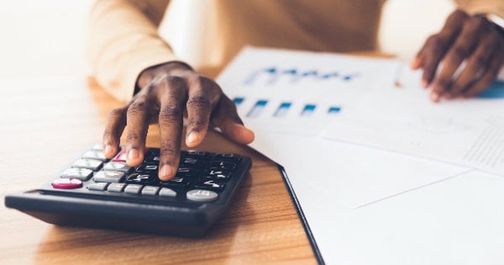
which nearer the calculator keypad at pixel (145, 177) or the point at (456, 55):
the calculator keypad at pixel (145, 177)
the black calculator at pixel (139, 193) distance from viewpoint:
61.0 centimeters
depth diff the point at (487, 95) - the point at (181, 209):
28.2 centimeters
camera depth of the paper at pixel (300, 87):
88.2 centimeters
the point at (126, 78) distance from lens:
85.0 centimeters
